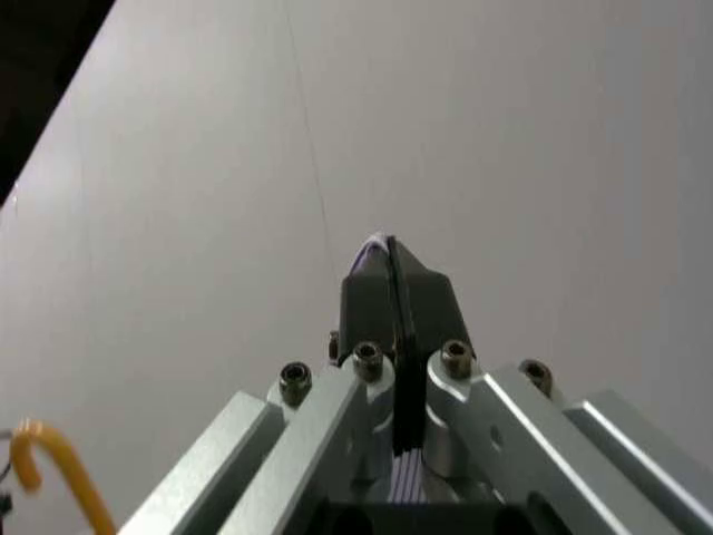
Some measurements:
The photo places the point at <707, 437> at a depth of 31.0 cm.
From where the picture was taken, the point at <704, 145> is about 31.9 cm away.
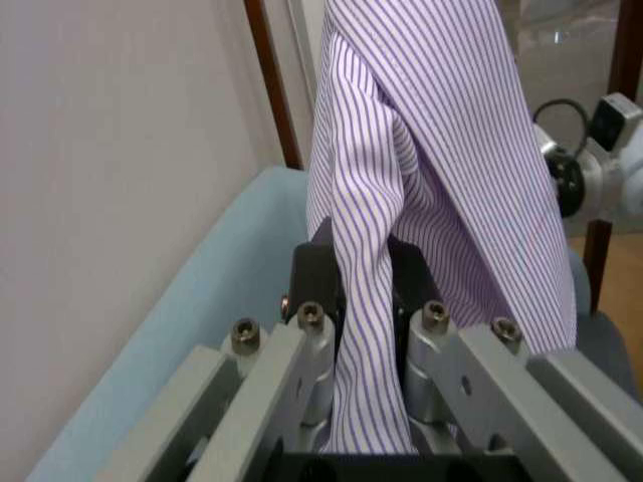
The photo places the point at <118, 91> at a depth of 50.8 cm.
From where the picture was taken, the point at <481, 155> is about 14.3 cm away.
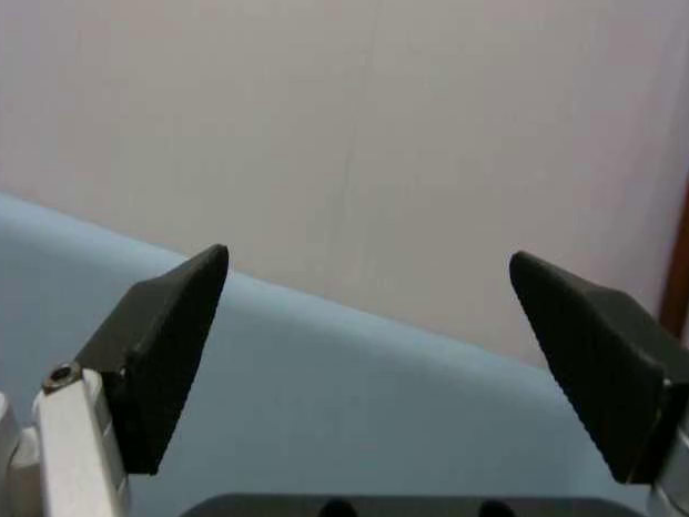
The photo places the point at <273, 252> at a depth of 76.6 cm.
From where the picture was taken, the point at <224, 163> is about 73.5 cm away.
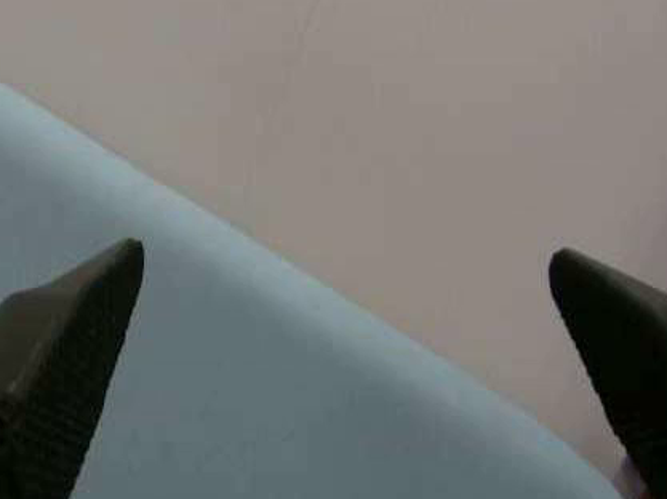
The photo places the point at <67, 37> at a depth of 59.1 cm.
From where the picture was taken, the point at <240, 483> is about 63.6 cm away.
